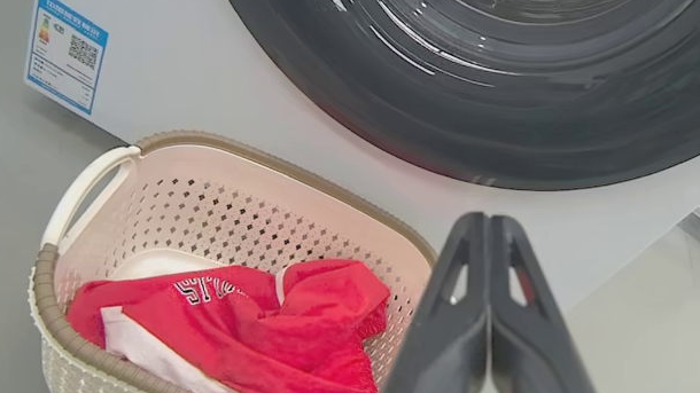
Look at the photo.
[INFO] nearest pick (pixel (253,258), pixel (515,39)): Pixel (515,39).
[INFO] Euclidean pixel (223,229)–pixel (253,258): 35 millimeters.
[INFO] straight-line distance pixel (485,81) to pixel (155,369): 269 millimeters.
